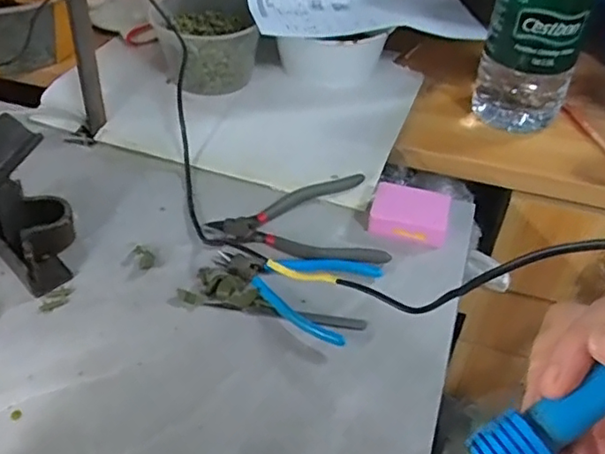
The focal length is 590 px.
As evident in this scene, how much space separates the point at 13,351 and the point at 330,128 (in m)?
0.445

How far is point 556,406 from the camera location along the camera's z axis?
0.222 m

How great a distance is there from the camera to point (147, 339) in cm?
49.4

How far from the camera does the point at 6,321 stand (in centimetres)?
50.6

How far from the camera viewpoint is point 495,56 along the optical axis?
0.738 m

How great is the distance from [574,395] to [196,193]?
0.478 metres

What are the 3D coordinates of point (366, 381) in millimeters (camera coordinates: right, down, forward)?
(50, 121, 464)

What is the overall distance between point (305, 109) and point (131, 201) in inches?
10.37

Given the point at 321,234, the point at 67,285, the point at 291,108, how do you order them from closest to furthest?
the point at 67,285
the point at 321,234
the point at 291,108

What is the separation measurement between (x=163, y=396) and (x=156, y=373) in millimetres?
22

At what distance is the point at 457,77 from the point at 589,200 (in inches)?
11.78

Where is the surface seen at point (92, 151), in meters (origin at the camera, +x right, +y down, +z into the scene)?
(-0.250, -0.090, 0.704)

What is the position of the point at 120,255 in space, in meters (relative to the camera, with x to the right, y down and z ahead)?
(-0.176, 0.028, 0.572)

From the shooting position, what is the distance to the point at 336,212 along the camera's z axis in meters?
0.625

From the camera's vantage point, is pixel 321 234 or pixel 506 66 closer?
pixel 321 234

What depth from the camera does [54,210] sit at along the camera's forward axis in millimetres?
566

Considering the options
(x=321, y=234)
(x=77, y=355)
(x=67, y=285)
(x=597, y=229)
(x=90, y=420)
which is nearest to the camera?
(x=90, y=420)

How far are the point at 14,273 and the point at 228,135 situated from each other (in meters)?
0.288

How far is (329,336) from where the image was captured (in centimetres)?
48.3

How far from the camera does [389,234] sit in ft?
1.916

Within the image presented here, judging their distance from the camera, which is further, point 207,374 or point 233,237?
point 233,237

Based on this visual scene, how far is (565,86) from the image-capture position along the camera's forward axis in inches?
29.52
